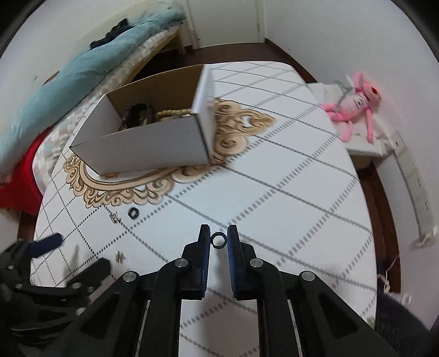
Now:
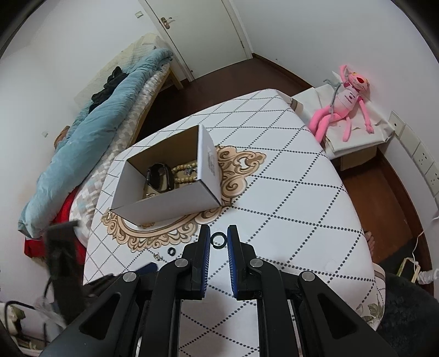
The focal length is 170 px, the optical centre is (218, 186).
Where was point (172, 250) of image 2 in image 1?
[134, 211]
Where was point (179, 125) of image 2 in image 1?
hidden
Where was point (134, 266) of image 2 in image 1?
[86, 226]
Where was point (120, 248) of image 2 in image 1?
[75, 201]
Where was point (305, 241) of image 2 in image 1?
[314, 229]
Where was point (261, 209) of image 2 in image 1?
[263, 178]
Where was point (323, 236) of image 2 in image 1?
[334, 227]
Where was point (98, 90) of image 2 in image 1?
[99, 37]
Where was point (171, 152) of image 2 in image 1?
[160, 92]
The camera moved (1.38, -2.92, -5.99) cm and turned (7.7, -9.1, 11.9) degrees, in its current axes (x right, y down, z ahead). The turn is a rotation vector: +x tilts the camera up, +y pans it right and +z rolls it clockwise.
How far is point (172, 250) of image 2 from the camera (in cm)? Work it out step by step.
Same point in image 1: (134, 211)
Lens distortion: too large to triangulate
Estimated depth ~ 23.7 cm
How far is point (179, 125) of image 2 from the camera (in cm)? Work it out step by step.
Same point in image 1: hidden, so can't triangulate
Estimated depth ~ 42.5 cm
